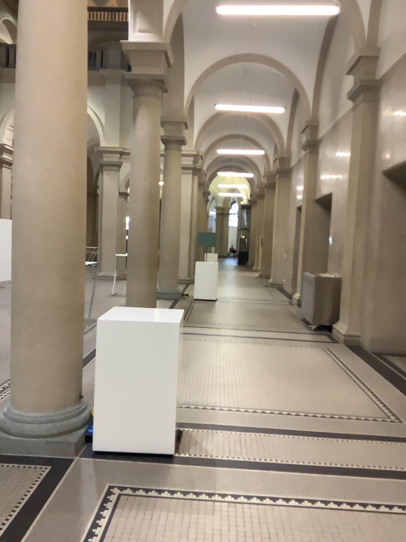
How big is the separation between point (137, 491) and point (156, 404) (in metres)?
0.61

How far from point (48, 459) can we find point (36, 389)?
498 mm

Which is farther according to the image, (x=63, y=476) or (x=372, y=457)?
(x=372, y=457)

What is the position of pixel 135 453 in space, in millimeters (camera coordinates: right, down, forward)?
(-484, 1361, 3250)

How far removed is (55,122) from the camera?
3217 mm

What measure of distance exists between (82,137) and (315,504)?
297 centimetres

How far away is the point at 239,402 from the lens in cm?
440

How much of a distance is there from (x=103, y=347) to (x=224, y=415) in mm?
1440

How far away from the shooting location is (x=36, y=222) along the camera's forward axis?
322 centimetres

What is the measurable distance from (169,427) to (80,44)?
2.84 metres

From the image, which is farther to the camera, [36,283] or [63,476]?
[36,283]

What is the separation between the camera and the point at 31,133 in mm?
3188

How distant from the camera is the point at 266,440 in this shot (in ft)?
11.8

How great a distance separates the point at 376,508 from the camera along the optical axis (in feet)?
9.06

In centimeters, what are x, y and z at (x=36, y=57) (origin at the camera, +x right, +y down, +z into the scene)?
(-117, -147, 316)

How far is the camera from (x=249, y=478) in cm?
301

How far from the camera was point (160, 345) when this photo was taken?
10.6ft

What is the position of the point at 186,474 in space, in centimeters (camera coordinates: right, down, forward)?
(-11, 141, 302)

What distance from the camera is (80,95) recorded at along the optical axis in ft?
10.9

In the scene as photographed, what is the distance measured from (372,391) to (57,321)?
3398 mm
